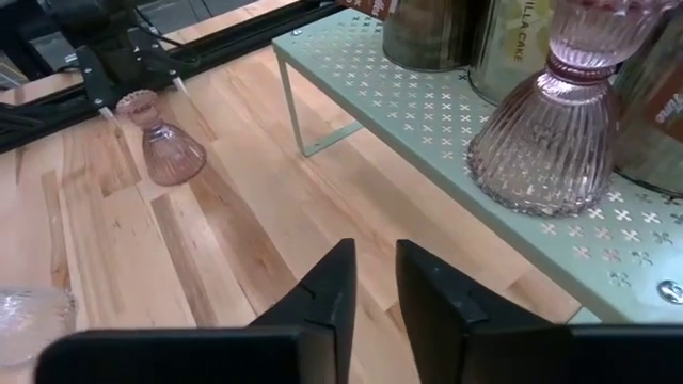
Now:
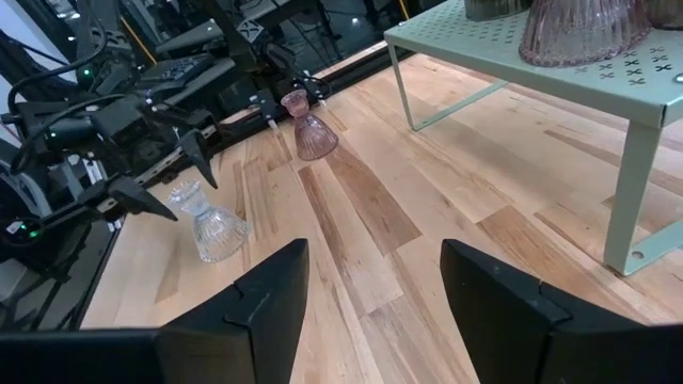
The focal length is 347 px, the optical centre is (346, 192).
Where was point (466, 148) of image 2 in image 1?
[367, 194]
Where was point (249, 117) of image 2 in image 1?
[65, 96]
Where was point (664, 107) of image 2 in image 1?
hidden
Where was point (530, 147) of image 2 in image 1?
[435, 202]
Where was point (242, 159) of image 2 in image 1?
[59, 168]
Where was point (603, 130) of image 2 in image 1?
hidden
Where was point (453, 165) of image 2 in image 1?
[353, 218]
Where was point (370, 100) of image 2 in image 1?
[247, 96]
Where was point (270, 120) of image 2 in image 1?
[102, 107]
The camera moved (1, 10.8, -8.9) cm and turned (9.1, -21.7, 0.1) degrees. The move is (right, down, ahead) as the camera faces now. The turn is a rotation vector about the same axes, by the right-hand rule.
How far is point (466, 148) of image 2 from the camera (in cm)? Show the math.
Match in image 1: (367, 194)
Lens distortion: small
Corrected for the turn = (367, 194) rotated by (-9.1, 21.7, -0.1) degrees = (511, 253)
Parallax in y = 253 - 148 = 105 px
Pixels from centre = 253 - 192 = 61 px
Depth = (focal length * move down - pixels from centre * move ahead) / parallax = (347 * 10.8 - 61 * (-8.9)) / 105 = (3747.6 - (-542.9)) / 105 = 4290.5 / 105 = 40.9 cm
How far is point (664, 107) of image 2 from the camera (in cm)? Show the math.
Match in image 1: hidden, so can't triangulate
Depth ~ 15.3 cm
